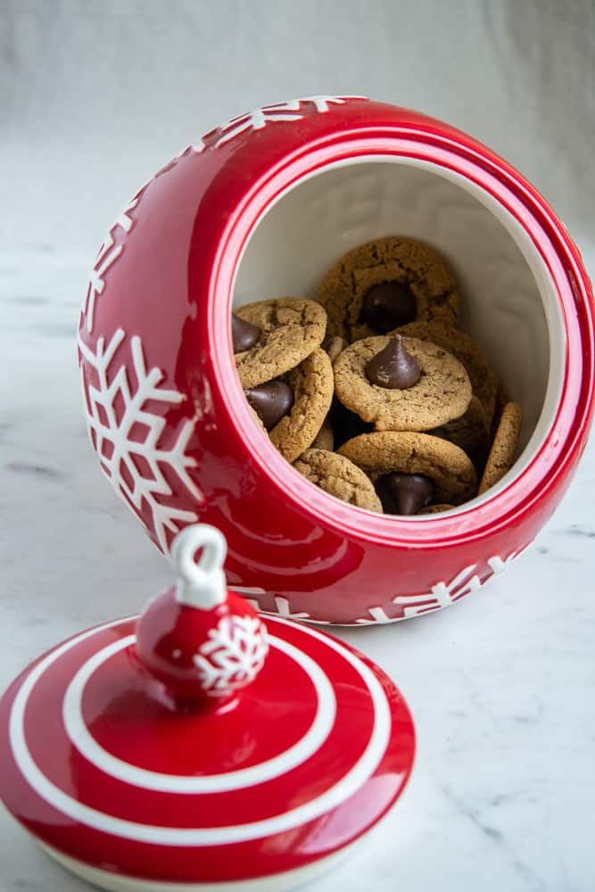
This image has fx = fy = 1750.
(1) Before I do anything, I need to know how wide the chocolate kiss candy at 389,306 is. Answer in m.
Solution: Probably around 0.024 m.
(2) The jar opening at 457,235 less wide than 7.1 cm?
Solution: Nope
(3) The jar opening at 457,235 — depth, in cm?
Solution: The depth is 72.7 cm.
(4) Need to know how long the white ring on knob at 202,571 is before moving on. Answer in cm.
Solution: About 2.6 cm.
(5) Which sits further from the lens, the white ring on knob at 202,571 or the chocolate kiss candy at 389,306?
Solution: The chocolate kiss candy is farther.
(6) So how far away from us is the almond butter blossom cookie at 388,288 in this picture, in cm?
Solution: It's 73.7 cm away.
